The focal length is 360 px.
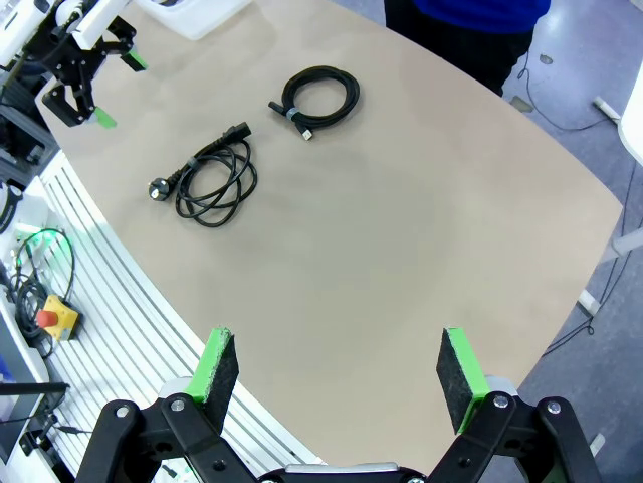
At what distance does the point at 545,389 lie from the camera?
117.3 centimetres

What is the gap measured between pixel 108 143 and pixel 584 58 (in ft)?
7.385

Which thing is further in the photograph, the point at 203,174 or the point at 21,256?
the point at 21,256

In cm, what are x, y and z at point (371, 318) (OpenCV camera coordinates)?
(6.3, 9.2, 47.3)

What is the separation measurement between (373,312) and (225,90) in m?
0.453

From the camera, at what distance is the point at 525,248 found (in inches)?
18.43

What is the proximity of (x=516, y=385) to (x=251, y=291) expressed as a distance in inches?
15.35

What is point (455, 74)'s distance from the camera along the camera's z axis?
54.8cm

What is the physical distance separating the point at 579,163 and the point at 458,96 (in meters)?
0.232

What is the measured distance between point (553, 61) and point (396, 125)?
167.5 centimetres

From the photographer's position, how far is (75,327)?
68.5cm

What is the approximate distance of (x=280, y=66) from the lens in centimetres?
59.2

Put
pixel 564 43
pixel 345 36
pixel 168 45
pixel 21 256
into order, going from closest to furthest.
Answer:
pixel 345 36, pixel 168 45, pixel 21 256, pixel 564 43

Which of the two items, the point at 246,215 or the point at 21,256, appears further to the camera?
the point at 21,256

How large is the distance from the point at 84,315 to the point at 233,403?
405mm

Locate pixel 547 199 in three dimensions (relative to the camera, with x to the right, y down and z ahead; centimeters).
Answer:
(33.8, -7.3, 48.0)

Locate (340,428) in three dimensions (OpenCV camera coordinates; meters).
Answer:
(0.022, 0.236, 0.442)

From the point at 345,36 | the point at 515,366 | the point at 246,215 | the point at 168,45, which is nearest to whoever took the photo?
the point at 515,366

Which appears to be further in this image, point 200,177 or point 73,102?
point 73,102

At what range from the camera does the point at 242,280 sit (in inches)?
19.96

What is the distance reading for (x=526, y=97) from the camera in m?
1.466

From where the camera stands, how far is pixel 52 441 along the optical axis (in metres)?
0.622

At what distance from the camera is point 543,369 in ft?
3.910
